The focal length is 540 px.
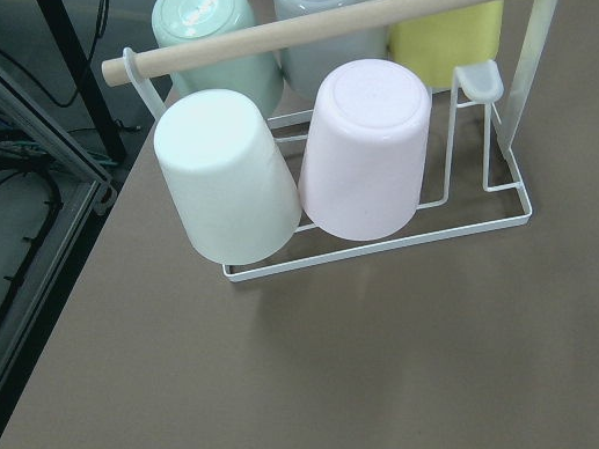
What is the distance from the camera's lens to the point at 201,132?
0.27 m

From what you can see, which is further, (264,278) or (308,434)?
(264,278)

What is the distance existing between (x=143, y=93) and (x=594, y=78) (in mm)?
353

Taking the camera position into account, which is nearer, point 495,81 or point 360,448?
point 495,81

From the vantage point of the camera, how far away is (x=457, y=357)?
361 mm

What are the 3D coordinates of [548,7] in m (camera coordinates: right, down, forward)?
(0.131, -0.114, 0.278)

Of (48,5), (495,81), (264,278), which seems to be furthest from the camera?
(48,5)

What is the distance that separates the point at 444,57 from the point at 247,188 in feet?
0.51

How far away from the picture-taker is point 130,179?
1.501 feet

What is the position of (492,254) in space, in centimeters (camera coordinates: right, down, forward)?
(13.9, 2.1, 38.4)

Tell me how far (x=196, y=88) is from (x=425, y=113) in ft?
0.47

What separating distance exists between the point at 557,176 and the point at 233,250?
0.25 meters

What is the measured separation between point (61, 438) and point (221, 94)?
0.889ft

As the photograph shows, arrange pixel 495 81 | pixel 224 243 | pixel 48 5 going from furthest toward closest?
pixel 48 5
pixel 224 243
pixel 495 81

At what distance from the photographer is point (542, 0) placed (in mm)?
278

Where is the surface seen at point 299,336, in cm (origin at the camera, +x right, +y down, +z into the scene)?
(0.0, 7.9, 38.4)

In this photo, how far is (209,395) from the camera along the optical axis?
37.8cm

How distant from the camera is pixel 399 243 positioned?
393 mm

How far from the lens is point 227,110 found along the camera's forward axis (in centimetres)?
27.2

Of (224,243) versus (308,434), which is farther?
(308,434)

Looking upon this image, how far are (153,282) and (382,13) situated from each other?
263 millimetres

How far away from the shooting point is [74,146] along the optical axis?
1.25m

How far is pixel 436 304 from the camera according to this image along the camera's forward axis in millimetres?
377
